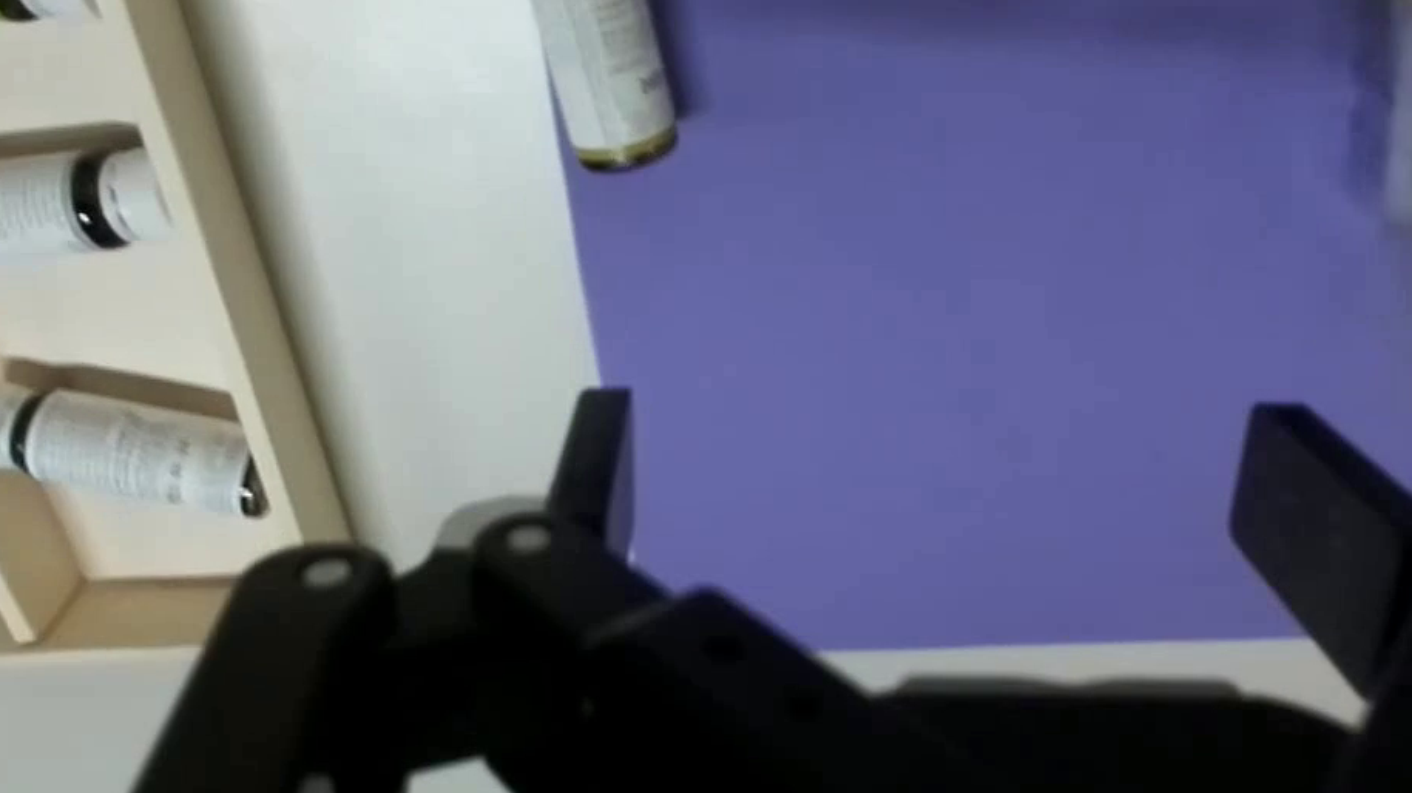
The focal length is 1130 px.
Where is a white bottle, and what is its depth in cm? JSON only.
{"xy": [88, 443], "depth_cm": 29.3}
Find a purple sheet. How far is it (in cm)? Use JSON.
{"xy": [994, 242], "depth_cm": 28.2}
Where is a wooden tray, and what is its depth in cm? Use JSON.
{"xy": [144, 323], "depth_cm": 29.7}
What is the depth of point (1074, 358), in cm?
29.8
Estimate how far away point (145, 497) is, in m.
0.30
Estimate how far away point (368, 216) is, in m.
0.28
